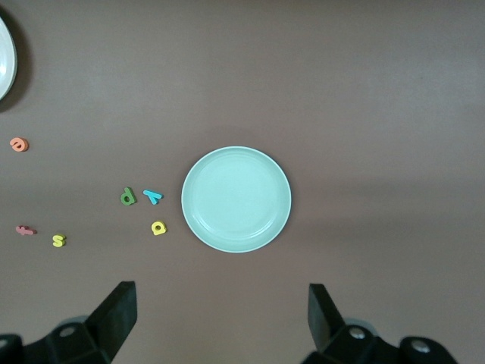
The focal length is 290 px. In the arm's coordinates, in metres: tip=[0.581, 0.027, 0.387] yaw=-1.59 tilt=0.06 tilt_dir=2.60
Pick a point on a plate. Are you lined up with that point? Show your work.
Plate: at (236, 192)
Where the gripper would land: (242, 180)
Offset right in the picture: about -0.012 m
Offset up in the picture: about -0.023 m
Picture right, in the arm's axes = (cos(yaw), sin(yaw)) = (cos(-1.59), sin(-1.59)) = (-0.019, -1.000)
Picture up, in the arm's axes = (-sin(yaw), cos(yaw)) = (1.000, -0.019)
Move = offset right * picture right + offset up * picture up = -0.012 * (-0.019, -1.000) + (-0.023) * (1.000, -0.019) = (-0.023, 0.012) m
Target = tip + move = (0.581, 0.027) + (-0.023, 0.012) = (0.558, 0.039) m
Distance to move = sqrt((-0.023)^2 + 0.012^2) = 0.026 m
Lined up (within 0.02 m)? 0.026 >= 0.02, so no
